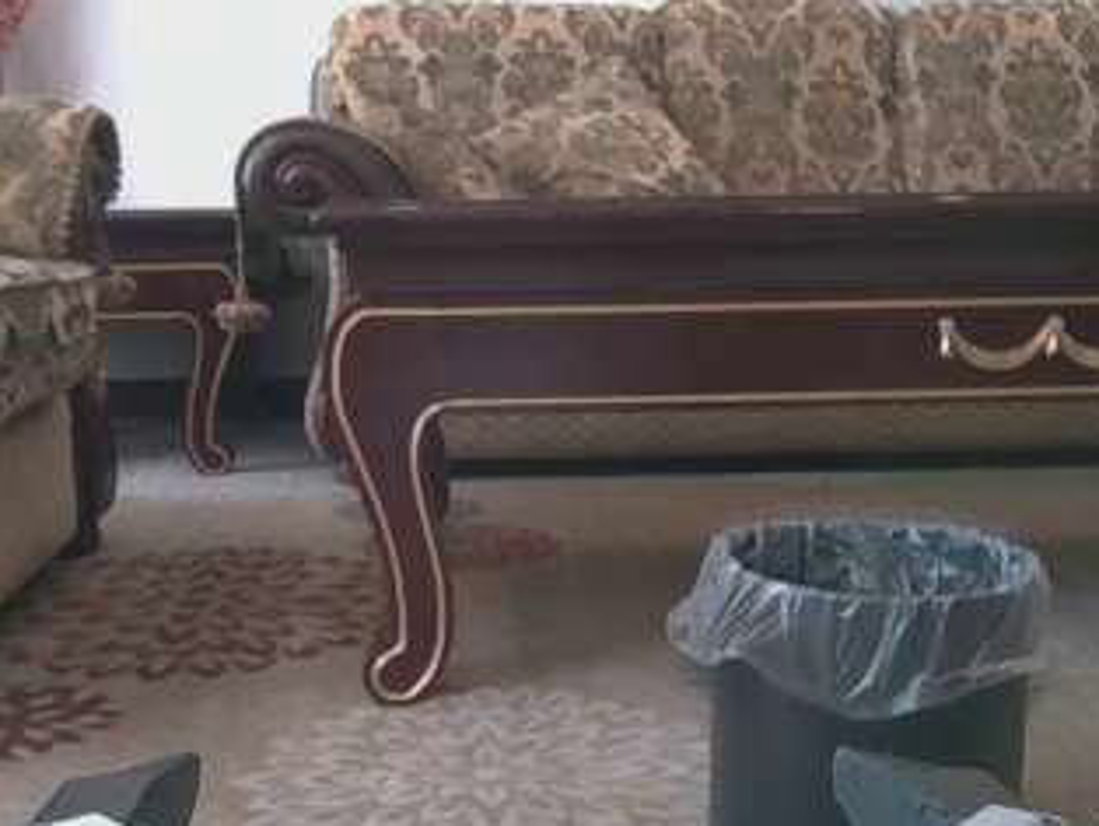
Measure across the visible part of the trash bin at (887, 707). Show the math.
Actual span ≈ 20.0 cm
Edges: (712, 707), (1023, 707)
Apparent span = 1023 − 712 = 311 px
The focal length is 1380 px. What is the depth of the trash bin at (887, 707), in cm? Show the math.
Distance = focal length × actual span / apparent span = 1380 × 20.0 / 311 = 88.7 cm
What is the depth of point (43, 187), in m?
1.872
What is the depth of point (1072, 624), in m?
1.629
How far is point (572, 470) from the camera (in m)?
2.595
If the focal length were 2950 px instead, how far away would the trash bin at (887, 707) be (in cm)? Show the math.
Distance = focal length × actual span / apparent span = 2950 × 20.0 / 311 = 189.7 cm
